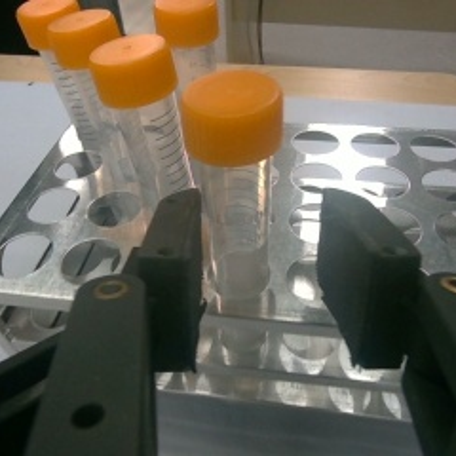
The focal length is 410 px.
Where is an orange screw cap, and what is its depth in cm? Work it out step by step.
Location: (194, 23)
Opposite edges: (156, 23), (217, 23)
Size in the image = 217 - 156 = 61 px
Physical size ≈ 1.9 cm
Distance from the camera = focal length · physical size / size in the image = 410 · 1.9 / 61 = 12.8 cm
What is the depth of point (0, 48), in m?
1.300
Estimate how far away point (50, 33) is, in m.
0.119
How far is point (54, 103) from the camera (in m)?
0.348
